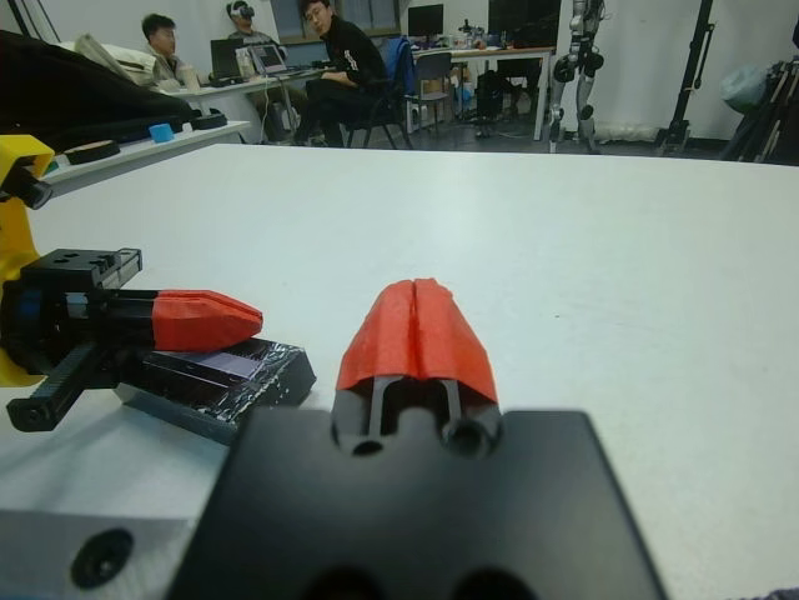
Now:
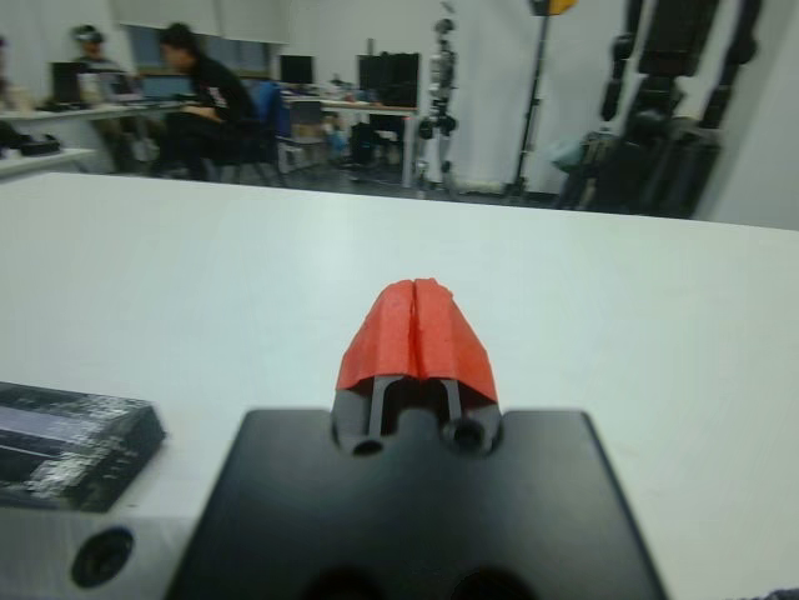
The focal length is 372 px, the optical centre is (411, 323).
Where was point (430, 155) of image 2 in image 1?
[567, 100]
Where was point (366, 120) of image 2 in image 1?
[494, 67]
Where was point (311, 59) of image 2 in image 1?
[442, 7]
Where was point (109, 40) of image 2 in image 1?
[258, 13]
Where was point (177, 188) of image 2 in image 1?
[318, 155]
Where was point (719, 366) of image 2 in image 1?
out of view
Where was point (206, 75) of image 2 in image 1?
[340, 39]
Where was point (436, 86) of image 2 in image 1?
[578, 19]
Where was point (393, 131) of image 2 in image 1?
[524, 77]
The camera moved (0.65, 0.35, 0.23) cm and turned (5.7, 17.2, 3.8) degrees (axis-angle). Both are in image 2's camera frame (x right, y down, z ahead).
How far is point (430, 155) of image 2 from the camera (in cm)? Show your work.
In image 1: (567, 100)
Lens distortion: small
With the camera's turn undone = (567, 100) rotated by (-5.7, -17.2, -3.8) degrees = (431, 155)
Shift in x = 431 - 430 = 1 px, too small to triangulate
Estimated depth: about 311.2 cm
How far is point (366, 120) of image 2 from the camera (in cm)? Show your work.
In image 1: (494, 67)
Lens distortion: small
With the camera's turn undone = (494, 67) rotated by (-5.7, -17.2, -3.8) degrees = (365, 120)
Shift in x = 365 - 366 = -1 px, too small to triangulate
Estimated depth: about 358.8 cm
